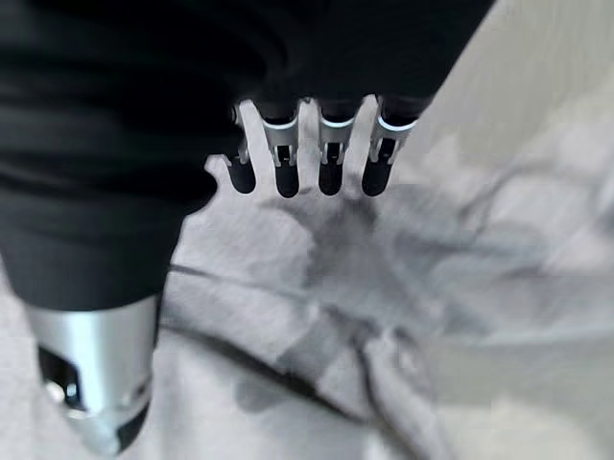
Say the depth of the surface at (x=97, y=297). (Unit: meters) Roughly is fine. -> It's 0.06 meters away.
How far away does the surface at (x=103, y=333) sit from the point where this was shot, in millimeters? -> Maybe 63 millimeters.
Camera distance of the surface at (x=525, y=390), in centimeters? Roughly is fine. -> It's about 16 centimeters away.
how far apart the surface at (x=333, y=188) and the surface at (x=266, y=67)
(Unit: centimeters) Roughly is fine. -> It's about 12 centimeters.
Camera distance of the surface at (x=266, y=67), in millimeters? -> The depth is 58 millimeters.
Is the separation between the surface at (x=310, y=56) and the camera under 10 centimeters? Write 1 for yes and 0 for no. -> 1
